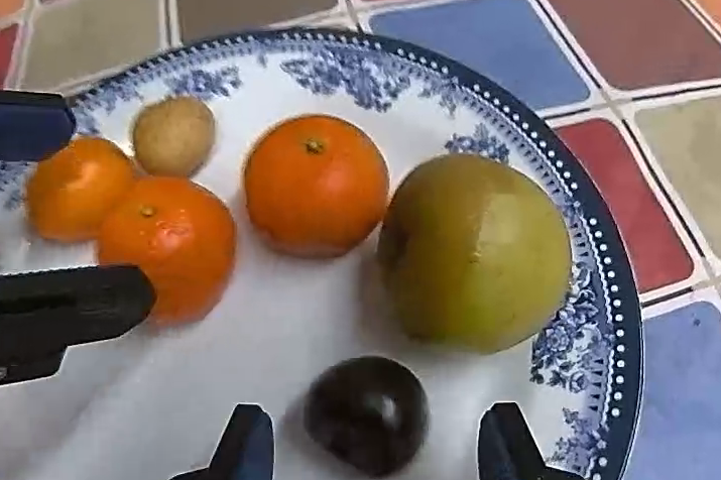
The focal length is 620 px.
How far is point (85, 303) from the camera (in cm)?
10.6
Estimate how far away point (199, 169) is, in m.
0.20
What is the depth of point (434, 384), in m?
0.16
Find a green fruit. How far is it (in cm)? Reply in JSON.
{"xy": [475, 257], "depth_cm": 13.1}
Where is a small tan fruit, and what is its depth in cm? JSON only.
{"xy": [172, 135], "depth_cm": 18.2}
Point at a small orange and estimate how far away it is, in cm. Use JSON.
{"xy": [77, 185], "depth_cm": 17.1}
